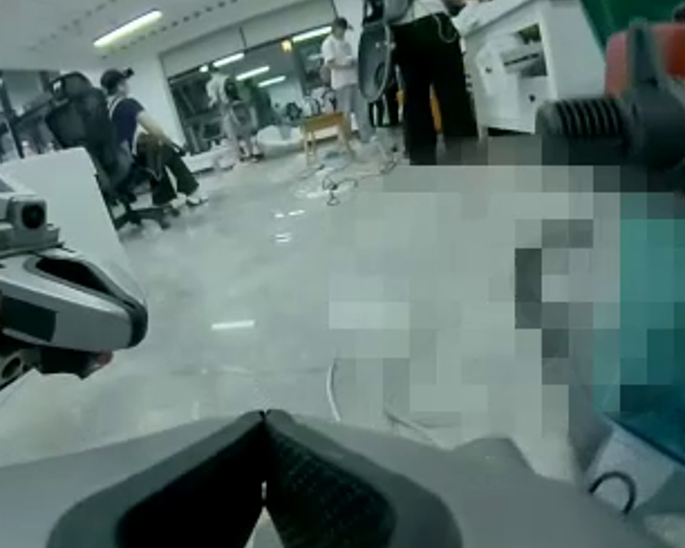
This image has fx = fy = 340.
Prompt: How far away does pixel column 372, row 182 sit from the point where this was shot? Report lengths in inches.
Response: About 74.7 inches

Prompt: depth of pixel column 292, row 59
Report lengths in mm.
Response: About 4401 millimetres

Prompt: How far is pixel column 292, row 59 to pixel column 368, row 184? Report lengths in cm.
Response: About 374.3 centimetres

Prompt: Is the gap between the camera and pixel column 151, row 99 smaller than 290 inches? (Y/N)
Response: Y

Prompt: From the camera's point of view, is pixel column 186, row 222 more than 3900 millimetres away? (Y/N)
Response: N

